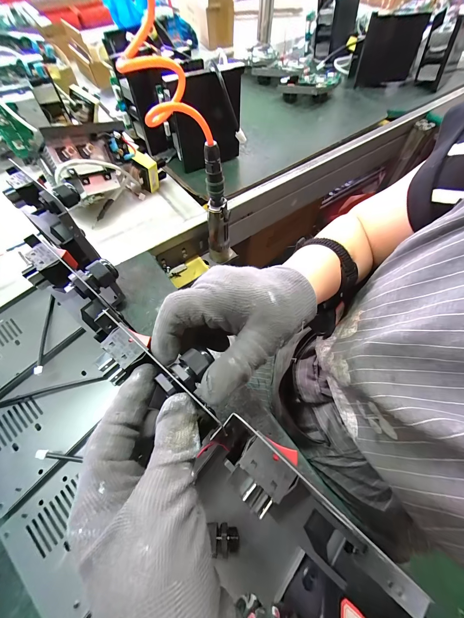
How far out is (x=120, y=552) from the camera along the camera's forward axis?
108mm

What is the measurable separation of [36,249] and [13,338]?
7.84 inches

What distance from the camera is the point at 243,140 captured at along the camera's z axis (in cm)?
47.0

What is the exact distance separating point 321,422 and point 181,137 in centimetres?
56.2

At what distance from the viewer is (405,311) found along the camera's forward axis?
0.207 meters

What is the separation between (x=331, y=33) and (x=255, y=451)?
3.770ft

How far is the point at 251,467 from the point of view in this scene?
5.09 inches

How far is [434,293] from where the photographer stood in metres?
0.190

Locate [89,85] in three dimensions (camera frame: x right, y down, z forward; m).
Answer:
(-0.504, -0.789, 0.861)

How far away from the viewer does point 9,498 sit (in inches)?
9.56

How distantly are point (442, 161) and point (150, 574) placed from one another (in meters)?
0.340

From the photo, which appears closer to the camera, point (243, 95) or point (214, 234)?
point (214, 234)

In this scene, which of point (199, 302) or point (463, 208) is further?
point (463, 208)

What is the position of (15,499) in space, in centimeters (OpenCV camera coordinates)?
(-21.5, 18.9, 24.2)

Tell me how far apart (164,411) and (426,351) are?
0.627 feet

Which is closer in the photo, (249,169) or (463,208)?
(463,208)

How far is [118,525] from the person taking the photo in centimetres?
11.4

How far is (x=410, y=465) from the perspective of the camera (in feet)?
0.608

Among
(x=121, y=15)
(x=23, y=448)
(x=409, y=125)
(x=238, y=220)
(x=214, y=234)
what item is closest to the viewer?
(x=23, y=448)

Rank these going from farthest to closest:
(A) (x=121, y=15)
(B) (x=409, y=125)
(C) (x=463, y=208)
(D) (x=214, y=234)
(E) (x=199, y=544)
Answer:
(A) (x=121, y=15) > (B) (x=409, y=125) > (D) (x=214, y=234) > (C) (x=463, y=208) > (E) (x=199, y=544)

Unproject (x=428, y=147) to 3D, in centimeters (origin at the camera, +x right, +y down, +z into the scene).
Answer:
(58.8, -48.4, 72.9)

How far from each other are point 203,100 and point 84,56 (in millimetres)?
725

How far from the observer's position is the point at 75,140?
39.1 cm
